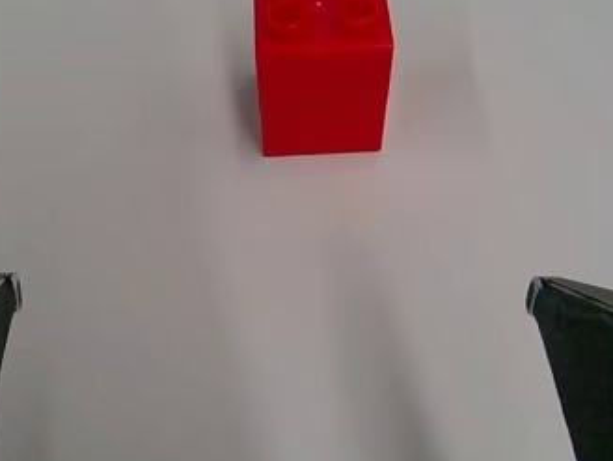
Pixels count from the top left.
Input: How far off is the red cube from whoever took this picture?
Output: 16.4 cm
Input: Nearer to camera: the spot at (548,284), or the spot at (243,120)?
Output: The spot at (548,284)
